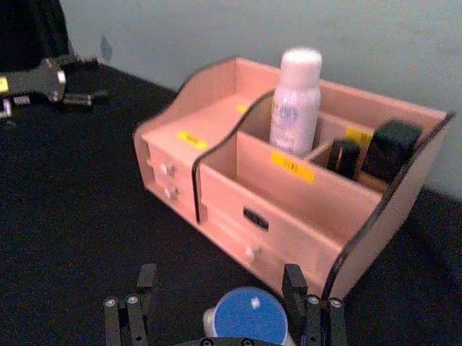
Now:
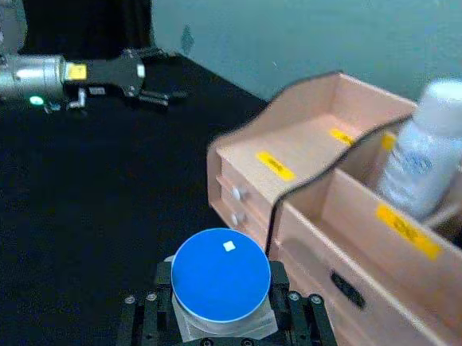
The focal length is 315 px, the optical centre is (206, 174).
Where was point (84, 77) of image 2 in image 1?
[6, 89]
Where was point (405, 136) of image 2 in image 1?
[277, 95]
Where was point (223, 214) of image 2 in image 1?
[158, 192]
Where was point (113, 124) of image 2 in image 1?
[43, 134]
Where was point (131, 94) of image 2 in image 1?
[55, 98]
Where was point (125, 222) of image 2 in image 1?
[69, 216]
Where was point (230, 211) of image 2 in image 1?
[163, 188]
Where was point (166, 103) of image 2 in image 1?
[90, 102]
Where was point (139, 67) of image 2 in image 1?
[60, 74]
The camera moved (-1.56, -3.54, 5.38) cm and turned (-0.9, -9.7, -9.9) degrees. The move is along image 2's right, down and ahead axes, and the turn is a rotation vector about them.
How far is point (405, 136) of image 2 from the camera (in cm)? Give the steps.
Same point in image 1: (277, 95)
Lens distortion: small
Without the rotation = (277, 95) rotated by (0.9, 9.7, 9.9) degrees = (350, 104)
Parallax in x = 350 - 405 = -55 px
Pixels from centre = 350 - 206 = 144 px
Depth = (focal length * move right - pixels from centre * move ahead) / parallax = (315 * (-1.56) - 144 * 5.38) / (-55) = (-491.4 - 774.72) / (-55) = -1266.12 / (-55) = 23.0 cm
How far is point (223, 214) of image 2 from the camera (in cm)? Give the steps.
Same point in image 1: (158, 192)
Lens distortion: small
Without the rotation = (158, 192) rotated by (0.9, 9.7, 9.9) degrees = (210, 183)
Parallax in y = 183 - 214 = -31 px
Pixels from centre = 183 - 174 = 9 px
Depth = (focal length * move down - pixels from centre * move ahead) / parallax = (315 * (-3.54) - 9 * 5.38) / (-31) = (-1115.1 - 48.42) / (-31) = -1163.52 / (-31) = 37.5 cm
